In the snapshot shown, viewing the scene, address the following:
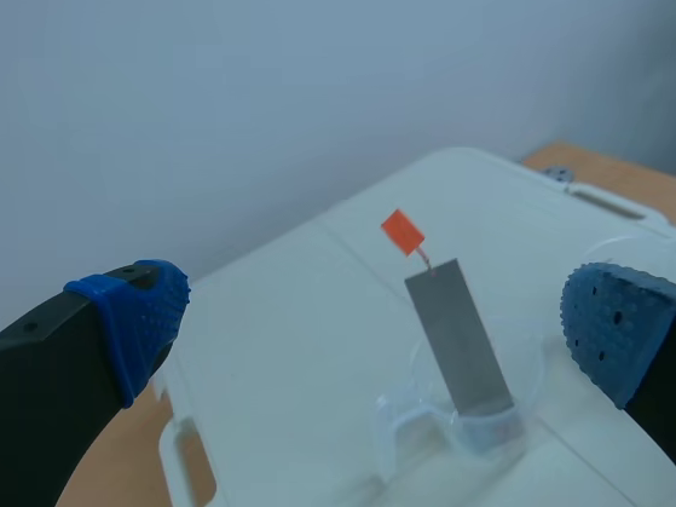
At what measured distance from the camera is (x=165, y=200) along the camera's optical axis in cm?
72.5

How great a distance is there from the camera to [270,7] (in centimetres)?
67.4

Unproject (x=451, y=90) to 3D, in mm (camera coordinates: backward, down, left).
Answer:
(-879, -298, -207)

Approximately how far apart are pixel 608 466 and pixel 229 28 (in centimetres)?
66.5

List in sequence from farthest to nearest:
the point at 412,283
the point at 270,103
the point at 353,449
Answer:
1. the point at 270,103
2. the point at 353,449
3. the point at 412,283

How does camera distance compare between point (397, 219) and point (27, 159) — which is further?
point (27, 159)

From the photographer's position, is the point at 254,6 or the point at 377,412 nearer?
the point at 377,412

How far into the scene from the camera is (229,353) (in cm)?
54.6

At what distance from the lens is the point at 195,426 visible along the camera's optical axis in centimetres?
48.0

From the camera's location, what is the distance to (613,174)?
3.058 ft

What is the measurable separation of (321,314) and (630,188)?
67.9 cm

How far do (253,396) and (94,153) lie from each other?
0.412m

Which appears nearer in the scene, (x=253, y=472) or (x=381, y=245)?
(x=253, y=472)

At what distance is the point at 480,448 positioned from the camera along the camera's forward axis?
0.382 m

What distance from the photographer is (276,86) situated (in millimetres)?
729

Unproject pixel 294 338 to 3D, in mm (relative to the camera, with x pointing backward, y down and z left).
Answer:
(-538, 97, 50)

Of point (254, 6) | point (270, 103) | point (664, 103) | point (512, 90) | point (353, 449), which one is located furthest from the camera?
point (664, 103)

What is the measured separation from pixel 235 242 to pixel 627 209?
1.887 feet

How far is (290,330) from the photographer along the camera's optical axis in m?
0.551

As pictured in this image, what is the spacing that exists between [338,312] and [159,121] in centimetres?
37.9

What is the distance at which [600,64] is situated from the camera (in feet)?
3.381

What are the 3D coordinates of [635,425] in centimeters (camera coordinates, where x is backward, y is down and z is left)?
(-36.2, 13.2, -22.9)

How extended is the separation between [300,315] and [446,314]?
234 millimetres
